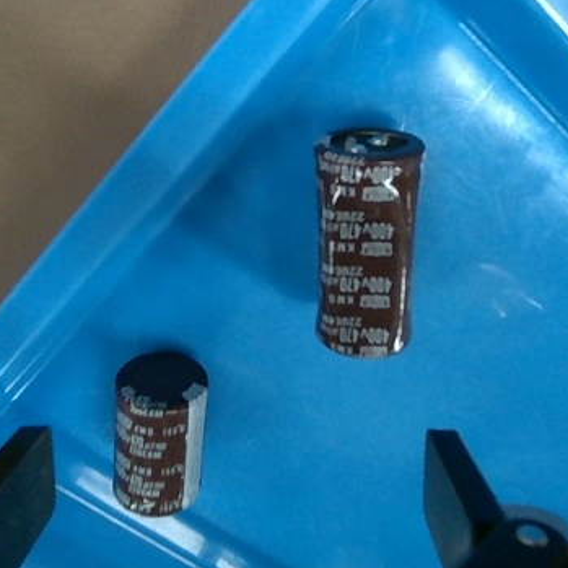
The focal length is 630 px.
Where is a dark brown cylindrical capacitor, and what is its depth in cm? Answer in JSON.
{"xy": [368, 168], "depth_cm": 15.9}
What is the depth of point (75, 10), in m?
0.170
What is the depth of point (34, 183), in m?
0.190
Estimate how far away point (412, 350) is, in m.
0.215
